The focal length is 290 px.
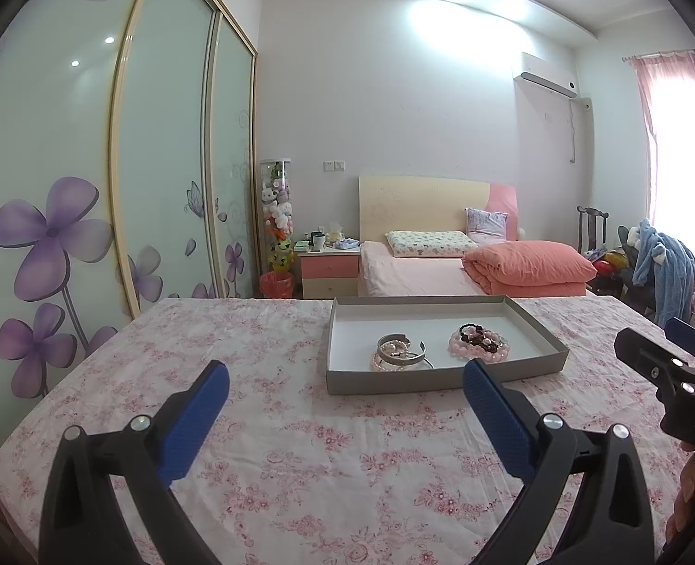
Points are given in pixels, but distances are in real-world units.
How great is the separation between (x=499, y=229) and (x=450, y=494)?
248.8cm

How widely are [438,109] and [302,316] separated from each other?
7.959ft

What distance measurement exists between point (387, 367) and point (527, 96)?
315.9 cm

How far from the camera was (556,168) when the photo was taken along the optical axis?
223.5cm

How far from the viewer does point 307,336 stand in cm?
43.4

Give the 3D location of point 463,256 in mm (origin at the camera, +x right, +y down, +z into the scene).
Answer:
(766, -175, 1762)

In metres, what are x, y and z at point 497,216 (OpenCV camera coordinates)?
(1.332, -0.589, 2.228)

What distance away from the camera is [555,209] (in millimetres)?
2371

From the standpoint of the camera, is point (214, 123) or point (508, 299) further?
point (214, 123)

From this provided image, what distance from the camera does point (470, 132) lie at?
2158 mm

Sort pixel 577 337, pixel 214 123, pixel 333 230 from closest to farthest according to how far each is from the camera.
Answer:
pixel 577 337
pixel 214 123
pixel 333 230

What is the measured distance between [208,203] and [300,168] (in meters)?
1.018

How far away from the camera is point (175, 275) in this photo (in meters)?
1.175

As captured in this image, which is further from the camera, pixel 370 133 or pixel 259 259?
pixel 259 259

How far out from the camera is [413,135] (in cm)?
218.1

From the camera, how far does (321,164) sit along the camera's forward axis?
7.392ft

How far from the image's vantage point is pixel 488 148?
220.1cm
